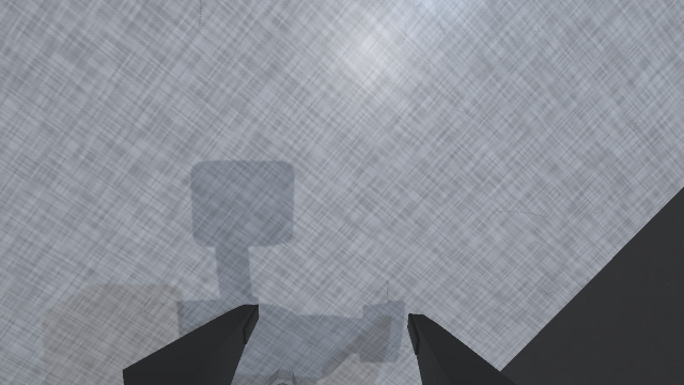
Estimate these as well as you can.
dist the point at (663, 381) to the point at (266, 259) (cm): 174
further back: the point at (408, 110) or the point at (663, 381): point at (663, 381)
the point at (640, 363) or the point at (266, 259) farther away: point at (640, 363)
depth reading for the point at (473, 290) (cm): 17
